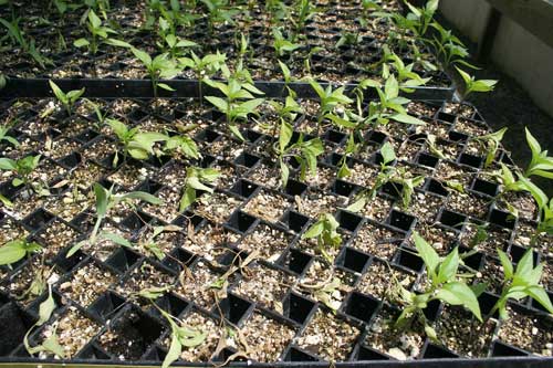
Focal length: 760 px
* **depth of the pepper seedling at (437,287):** 0.559 metres
* **depth at the spot at pixel (238,306):** 0.542 metres
* **estimated depth of the spot at pixel (98,290):** 0.546 metres
* **range to the spot at pixel (149,282):** 0.555 metres
* **the spot at pixel (270,248) distance from lens:** 0.588 metres
* **d(the spot at pixel (270,248), the pepper seedling at (437,287)):** 0.130 metres
* **range the spot at pixel (149,282) to the spot at pixel (98,290):** 0.037 metres
